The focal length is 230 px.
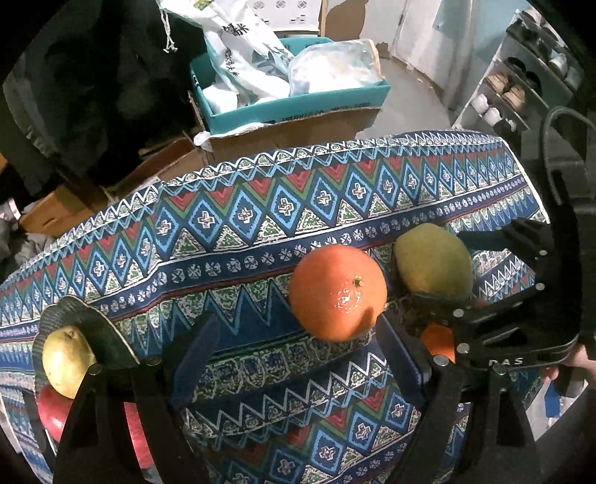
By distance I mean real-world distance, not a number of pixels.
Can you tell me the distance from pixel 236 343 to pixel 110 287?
0.146 metres

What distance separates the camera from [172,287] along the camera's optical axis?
0.489ft

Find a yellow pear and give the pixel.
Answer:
(65, 367)

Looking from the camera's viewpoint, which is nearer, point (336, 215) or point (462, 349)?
point (462, 349)

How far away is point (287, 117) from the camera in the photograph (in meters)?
0.321

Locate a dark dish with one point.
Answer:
(86,324)

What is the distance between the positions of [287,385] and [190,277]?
10.7cm

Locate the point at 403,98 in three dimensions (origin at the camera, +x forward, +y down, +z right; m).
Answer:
(0.932, -0.825, 0.576)

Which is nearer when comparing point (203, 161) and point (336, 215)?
point (336, 215)

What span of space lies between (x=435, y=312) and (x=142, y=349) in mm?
228

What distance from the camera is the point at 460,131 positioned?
0.262 m

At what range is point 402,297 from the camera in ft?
0.626

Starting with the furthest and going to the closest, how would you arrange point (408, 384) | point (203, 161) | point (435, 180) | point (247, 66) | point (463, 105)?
point (463, 105)
point (203, 161)
point (247, 66)
point (435, 180)
point (408, 384)

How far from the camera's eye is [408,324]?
18.2 cm

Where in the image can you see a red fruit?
(52, 413)

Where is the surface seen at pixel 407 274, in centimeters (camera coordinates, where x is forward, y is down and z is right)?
(16.5, 1.8, 8.8)

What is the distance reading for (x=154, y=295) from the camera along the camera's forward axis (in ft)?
0.503

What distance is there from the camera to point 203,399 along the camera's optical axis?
0.124 m

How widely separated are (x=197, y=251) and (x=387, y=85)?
0.444 metres

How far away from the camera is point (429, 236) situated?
6.21 inches
